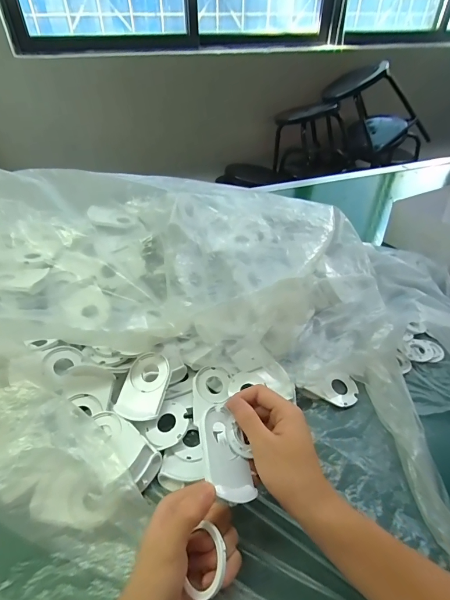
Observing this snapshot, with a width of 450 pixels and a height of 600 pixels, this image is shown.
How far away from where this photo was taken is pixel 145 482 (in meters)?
0.352

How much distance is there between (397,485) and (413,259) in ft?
1.468

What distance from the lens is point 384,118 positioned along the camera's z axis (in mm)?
1866

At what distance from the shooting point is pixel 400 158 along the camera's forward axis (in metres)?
2.031

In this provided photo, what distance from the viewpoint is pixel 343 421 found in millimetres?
420

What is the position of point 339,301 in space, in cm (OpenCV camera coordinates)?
(17.2, 0.2, 49.8)

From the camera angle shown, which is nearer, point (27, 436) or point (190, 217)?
point (27, 436)

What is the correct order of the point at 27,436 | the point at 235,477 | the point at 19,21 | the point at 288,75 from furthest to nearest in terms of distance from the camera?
1. the point at 288,75
2. the point at 19,21
3. the point at 27,436
4. the point at 235,477

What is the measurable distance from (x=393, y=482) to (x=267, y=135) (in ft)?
6.915

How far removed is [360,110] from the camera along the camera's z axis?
165.0 centimetres

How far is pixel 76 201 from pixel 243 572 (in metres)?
0.629

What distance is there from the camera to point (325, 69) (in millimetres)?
1729

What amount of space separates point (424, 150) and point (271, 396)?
2282mm

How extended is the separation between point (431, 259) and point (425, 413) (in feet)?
1.175

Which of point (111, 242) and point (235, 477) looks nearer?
point (235, 477)

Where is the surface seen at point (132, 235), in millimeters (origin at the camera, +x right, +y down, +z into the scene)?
(-162, -114, 580)

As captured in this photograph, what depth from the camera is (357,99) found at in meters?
1.608

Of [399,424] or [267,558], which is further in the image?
[399,424]

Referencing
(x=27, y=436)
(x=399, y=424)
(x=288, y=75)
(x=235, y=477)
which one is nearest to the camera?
(x=235, y=477)

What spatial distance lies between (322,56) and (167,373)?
76.84 inches

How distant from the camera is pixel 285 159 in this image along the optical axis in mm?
1841

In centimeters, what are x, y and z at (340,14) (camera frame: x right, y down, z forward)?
(56.7, -140.3, 162.3)

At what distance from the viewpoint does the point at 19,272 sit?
47.4 cm
